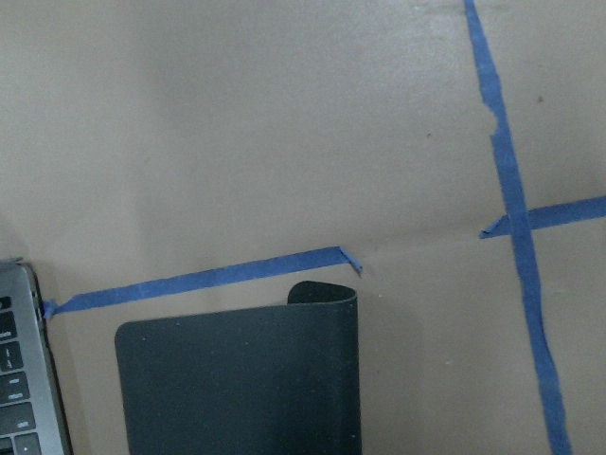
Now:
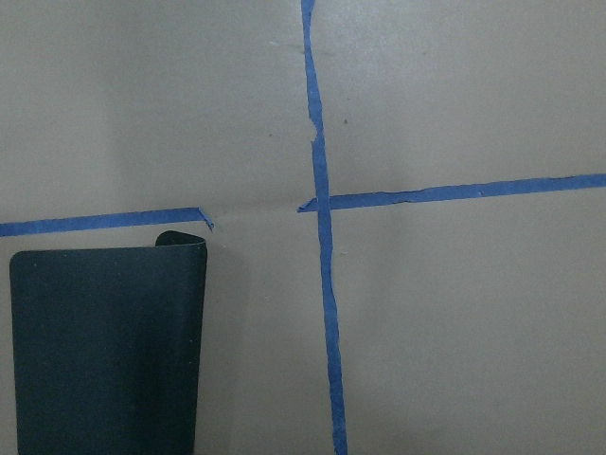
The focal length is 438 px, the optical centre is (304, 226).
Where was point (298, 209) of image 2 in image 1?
[482, 235]
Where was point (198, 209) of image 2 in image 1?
[339, 249]
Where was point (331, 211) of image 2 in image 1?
[533, 232]
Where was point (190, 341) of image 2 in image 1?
[353, 435]
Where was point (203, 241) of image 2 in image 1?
[350, 291]
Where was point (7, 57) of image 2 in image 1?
[87, 87]
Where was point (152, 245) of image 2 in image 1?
[284, 302]
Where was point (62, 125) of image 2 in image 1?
[157, 161]
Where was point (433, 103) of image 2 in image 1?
out of view
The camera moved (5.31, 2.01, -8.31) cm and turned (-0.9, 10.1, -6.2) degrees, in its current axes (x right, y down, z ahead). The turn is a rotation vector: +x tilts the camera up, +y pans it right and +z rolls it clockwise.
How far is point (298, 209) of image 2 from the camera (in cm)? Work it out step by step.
Same point in image 1: (482, 235)
Lens distortion: small
With the camera's turn undone = (482, 235) rotated by (0.9, -10.1, 6.2) degrees = (396, 242)
Shift in x = 396 - 298 = 98 px
Pixels from centre = 396 - 304 = 92 px
Depth = (focal length * move right - pixels from centre * move ahead) / shift = (438 * 5.31 - 92 * (-8.31)) / 98 = (2325.78 - (-764.52)) / 98 = 3090.3 / 98 = 31.5 cm
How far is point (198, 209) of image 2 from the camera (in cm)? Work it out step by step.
Same point in image 1: (339, 249)
Lens distortion: small
With the camera's turn undone = (339, 249) rotated by (0.9, -10.1, 6.2) degrees = (259, 242)
Shift in x = 259 - 198 = 61 px
Pixels from centre = 259 - 304 = -45 px
Depth = (focal length * move right - pixels from centre * move ahead) / shift = (438 * 5.31 - (-45) * (-8.31)) / 61 = (2325.78 - 373.95) / 61 = 1951.83 / 61 = 32.0 cm
